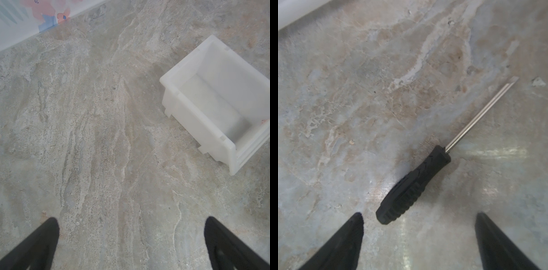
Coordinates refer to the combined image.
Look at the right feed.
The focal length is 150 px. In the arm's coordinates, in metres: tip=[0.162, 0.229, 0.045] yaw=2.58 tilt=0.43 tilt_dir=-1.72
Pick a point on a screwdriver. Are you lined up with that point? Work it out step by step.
Screwdriver: pixel (413, 185)
Going straight down, the gripper lands at: (433, 196)
Gap right in the picture ≈ -0.013 m
Gap up in the picture ≈ 0.013 m
Picture right, in the arm's axes = (cos(yaw), sin(yaw)) = (cos(2.58), sin(2.58)) = (-0.846, 0.533)
Picture up, in the arm's axes = (-sin(yaw), cos(yaw)) = (-0.533, -0.846)
Move = gap right × picture right + gap up × picture up = -0.013 × (-0.846, 0.533) + 0.013 × (-0.533, -0.846) = (0.004, -0.018) m
Goal = tip + move = (0.162, 0.229) + (0.004, -0.018) = (0.166, 0.211) m
Distance to move = √(0.004² + (-0.018)²) = 0.018 m
Lined up (within 0.02 m)? 0.018 < 0.02, so yes
